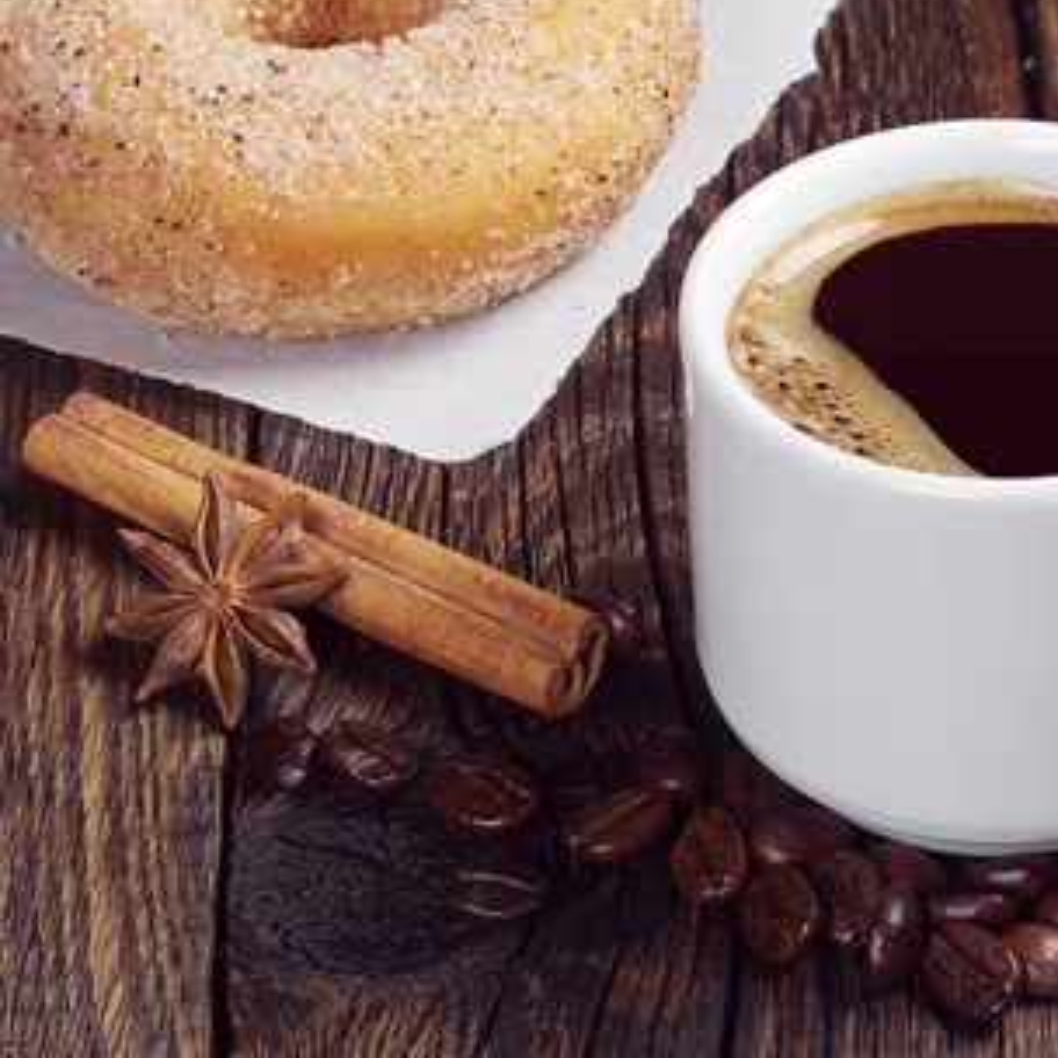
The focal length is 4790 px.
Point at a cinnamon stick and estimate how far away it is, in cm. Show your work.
Position in the image: (363, 582)
Endpoints: (29, 429), (593, 680)
Size in pixels = √((593 − 29)² + (680 − 429)²) = 617 px
Real size ≈ 7.1 cm
Distance = focal length × real size / size in pixels = 4790 × 7.1 / 617 = 55.1 cm
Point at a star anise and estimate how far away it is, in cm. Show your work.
Position in the image: (224, 600)
Endpoints: (144, 701), (297, 495)
Size in pixels = √((297 − 144)² + (701 − 495)²) = 257 px
Real size ≈ 2.9 cm
Distance = focal length × real size / size in pixels = 4790 × 2.9 / 257 = 54.1 cm
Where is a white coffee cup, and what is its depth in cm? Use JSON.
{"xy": [1004, 575], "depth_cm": 49.7}
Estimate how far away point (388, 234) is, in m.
0.590
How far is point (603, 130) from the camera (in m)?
0.602
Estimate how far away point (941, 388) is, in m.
0.513
